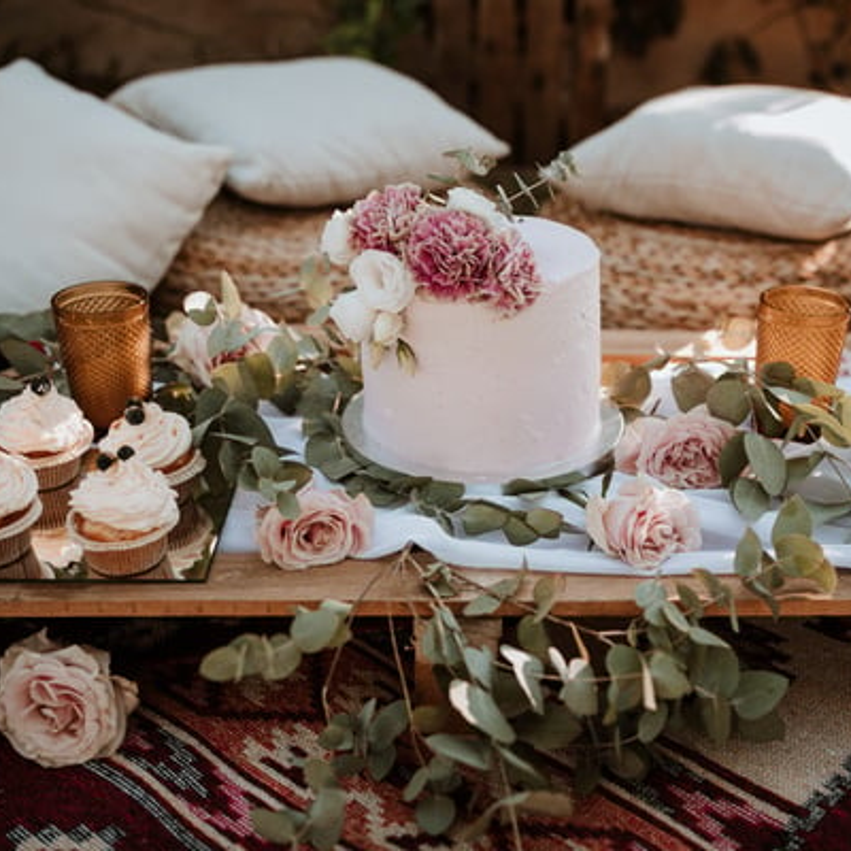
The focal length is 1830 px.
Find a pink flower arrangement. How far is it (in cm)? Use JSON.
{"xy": [426, 258], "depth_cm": 128.4}
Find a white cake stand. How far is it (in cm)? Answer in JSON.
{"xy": [473, 479], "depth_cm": 136.9}
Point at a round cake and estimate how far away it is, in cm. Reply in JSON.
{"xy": [496, 375], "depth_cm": 133.3}
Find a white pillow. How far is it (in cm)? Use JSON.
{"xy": [311, 126], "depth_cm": 191.1}
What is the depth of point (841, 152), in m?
1.784
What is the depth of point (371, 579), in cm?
129.5
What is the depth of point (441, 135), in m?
1.979
